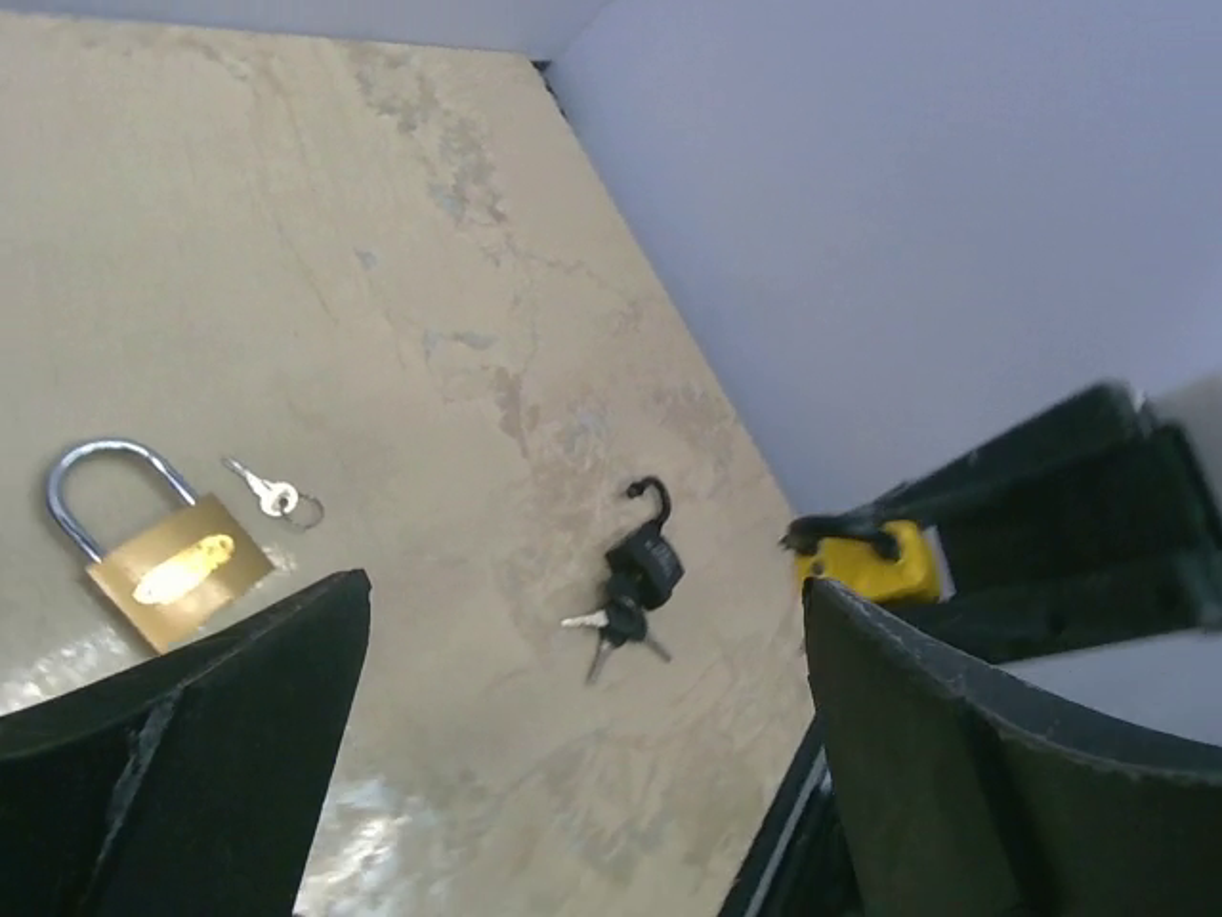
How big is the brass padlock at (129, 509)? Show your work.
Physical size: about 10.0 cm
Edge pixels: (74, 446), (217, 611)
Size in pixels = sqrt((217 - 74)^2 + (611 - 446)^2) = 218 px
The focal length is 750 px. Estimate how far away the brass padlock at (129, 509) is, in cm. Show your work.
Distance = focal length * physical size / size in pixels = 750 * 10.0 / 218 = 34.4 cm
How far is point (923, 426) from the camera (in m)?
0.758
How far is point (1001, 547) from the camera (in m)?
0.285
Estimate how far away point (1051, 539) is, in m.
0.267
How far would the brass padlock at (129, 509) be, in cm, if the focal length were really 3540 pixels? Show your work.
Distance = focal length * physical size / size in pixels = 3540 * 10.0 / 218 = 162.4 cm
